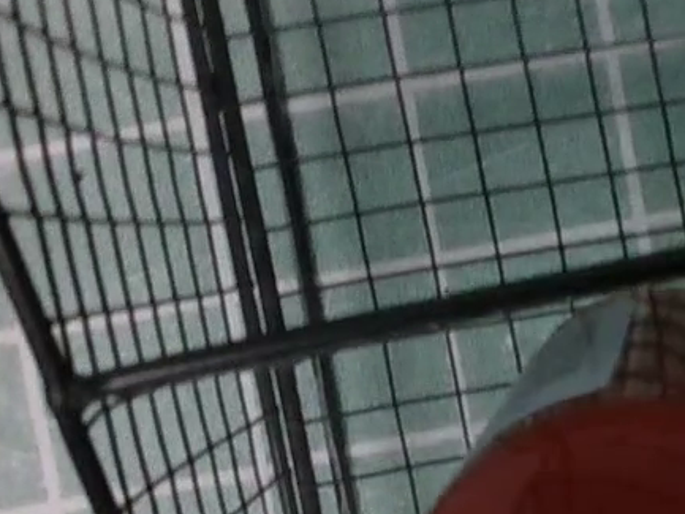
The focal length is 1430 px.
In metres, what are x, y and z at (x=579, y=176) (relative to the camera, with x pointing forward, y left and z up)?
(0.324, -0.054, 0.019)

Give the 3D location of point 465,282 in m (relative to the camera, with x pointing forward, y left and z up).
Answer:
(0.328, -0.028, -0.006)

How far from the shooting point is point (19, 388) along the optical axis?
343 millimetres

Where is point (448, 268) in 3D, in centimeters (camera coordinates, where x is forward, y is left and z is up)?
(32.8, -2.4, -0.2)

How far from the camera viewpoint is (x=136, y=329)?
33.4 cm

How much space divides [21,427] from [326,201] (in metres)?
0.09

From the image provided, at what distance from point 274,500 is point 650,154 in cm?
11.7

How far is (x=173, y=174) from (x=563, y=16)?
0.314 feet

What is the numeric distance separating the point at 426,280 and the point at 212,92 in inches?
2.54

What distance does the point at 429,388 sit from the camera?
0.33 meters

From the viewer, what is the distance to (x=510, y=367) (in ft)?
1.06

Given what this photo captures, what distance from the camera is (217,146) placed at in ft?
1.10

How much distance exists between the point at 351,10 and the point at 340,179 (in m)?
0.04

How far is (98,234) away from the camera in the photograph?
1.119 ft

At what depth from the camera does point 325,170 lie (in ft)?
1.09

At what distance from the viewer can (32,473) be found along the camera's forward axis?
0.34 metres

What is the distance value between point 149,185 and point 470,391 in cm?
8.6

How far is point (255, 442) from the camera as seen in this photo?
33.4 centimetres
